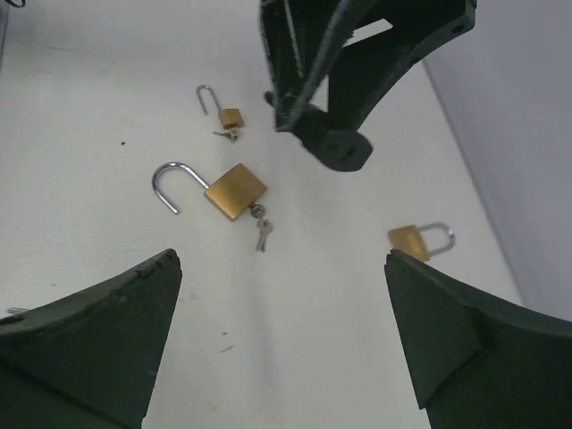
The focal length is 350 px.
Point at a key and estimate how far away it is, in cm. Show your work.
Position in the image: (264, 225)
Endpoints: (264, 217), (264, 251)
Span in the image = 251 - 217 = 34 px
True span ≈ 4.4 cm
Depth = focal length · true span / span in the image = 350 · 4.4 / 34 = 45.3 cm
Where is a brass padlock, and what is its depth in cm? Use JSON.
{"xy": [231, 118], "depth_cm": 48.2}
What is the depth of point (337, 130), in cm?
21.1
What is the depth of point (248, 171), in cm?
45.5
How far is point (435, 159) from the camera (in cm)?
61.1
